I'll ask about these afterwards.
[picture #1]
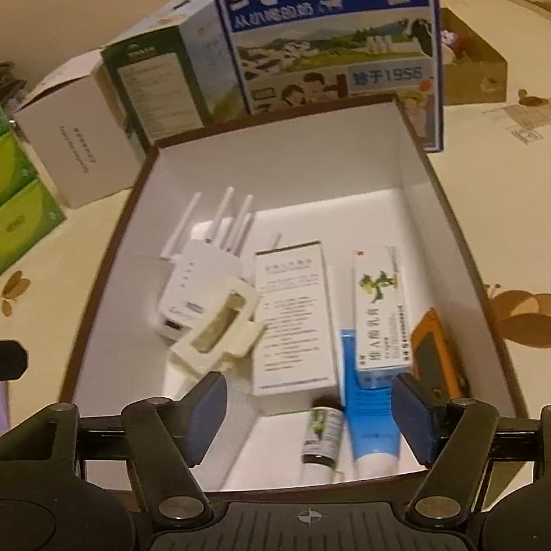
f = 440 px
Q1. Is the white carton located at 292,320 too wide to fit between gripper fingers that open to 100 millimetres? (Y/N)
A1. N

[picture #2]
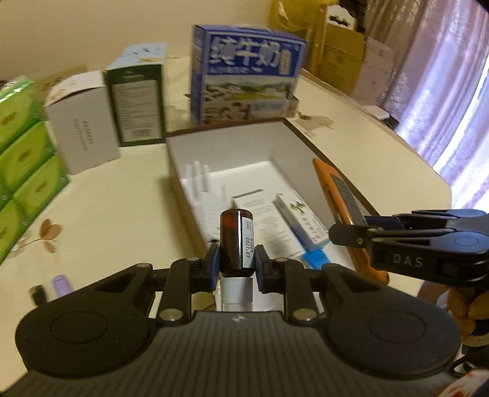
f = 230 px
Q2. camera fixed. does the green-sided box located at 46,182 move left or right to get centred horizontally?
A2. Right

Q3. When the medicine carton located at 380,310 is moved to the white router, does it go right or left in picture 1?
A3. Left

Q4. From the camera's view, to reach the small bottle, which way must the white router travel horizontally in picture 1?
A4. Right

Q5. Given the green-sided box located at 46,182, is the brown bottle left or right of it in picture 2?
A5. Right

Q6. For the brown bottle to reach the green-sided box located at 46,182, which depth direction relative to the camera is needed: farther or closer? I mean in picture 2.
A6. Farther

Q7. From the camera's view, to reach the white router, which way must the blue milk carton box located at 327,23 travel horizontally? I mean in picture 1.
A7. Left

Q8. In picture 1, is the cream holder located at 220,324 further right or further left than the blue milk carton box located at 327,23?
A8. Left

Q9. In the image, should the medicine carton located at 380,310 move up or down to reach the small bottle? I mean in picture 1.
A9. Down

